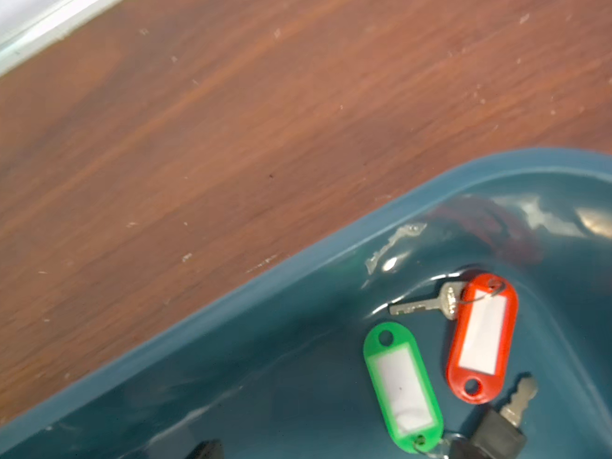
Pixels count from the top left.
Prompt: By how much, and which way, is the green tag @ [409, 408] off to the side of the gripper? Give it in inches.
Response: 1.2 inches to the right

Prompt: How far do I shift left or right to line up with the red oblong tag @ [487, 310]? Give it in inches.
Response: 2.4 inches to the right

Prompt: If I'm looking through this camera, how far away is the green tag @ [409, 408]? Give it in inches.
Response: about 4.6 inches

